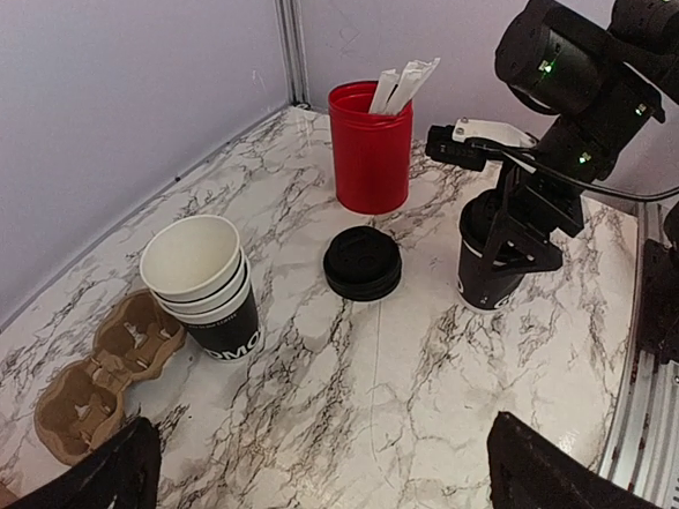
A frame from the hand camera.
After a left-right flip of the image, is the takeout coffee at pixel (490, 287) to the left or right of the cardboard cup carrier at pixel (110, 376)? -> left
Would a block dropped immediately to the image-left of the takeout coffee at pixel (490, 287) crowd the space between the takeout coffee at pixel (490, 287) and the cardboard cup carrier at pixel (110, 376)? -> yes
